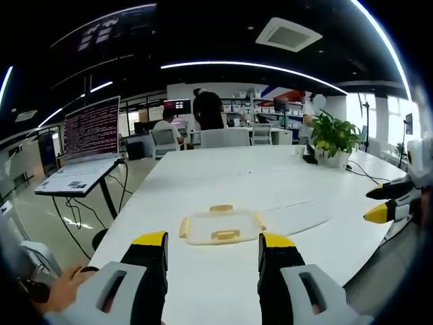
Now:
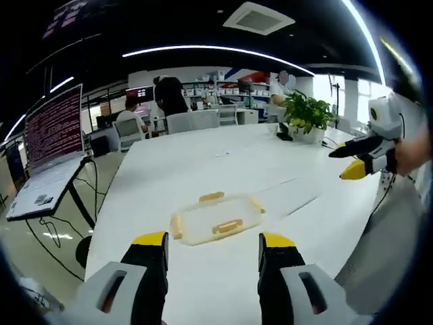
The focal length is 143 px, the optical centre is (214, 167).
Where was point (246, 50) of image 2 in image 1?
[278, 67]
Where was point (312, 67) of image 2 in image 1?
[343, 85]
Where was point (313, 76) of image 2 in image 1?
[346, 95]
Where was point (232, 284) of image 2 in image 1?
[213, 284]
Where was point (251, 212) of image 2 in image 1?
[252, 226]
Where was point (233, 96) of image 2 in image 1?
[269, 115]
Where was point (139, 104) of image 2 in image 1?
[176, 116]
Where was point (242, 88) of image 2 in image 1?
[278, 107]
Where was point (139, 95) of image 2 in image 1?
[176, 106]
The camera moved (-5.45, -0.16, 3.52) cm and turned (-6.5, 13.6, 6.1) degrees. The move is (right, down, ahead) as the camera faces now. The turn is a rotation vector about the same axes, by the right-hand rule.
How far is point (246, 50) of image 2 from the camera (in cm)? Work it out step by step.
Same point in image 1: (278, 67)
Lens distortion: too large to triangulate
Depth ≈ 340.2 cm
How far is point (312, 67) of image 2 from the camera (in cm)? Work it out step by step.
Same point in image 1: (343, 85)
Lens distortion: too large to triangulate
Depth ≈ 372.3 cm
